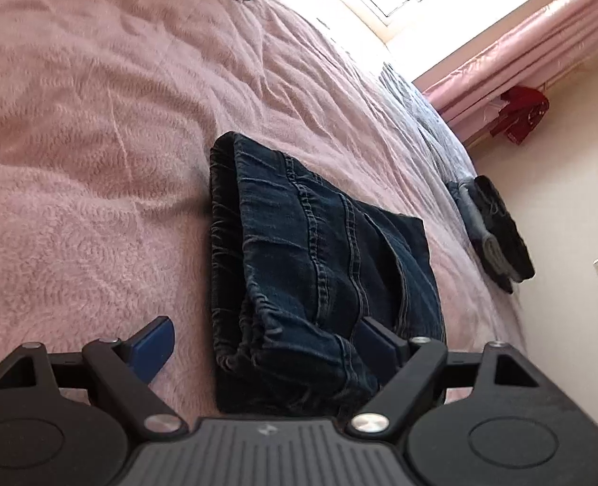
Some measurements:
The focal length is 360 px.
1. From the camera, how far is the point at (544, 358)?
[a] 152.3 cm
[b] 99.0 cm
a
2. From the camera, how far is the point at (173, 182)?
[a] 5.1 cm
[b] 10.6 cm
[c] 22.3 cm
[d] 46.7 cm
c
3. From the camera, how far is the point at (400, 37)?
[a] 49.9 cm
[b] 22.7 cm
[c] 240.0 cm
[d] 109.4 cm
c
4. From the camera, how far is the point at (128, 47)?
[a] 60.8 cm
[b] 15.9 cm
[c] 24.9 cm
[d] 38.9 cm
c
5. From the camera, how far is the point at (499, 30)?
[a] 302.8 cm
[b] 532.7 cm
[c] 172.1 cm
c
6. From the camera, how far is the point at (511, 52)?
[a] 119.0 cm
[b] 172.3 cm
b
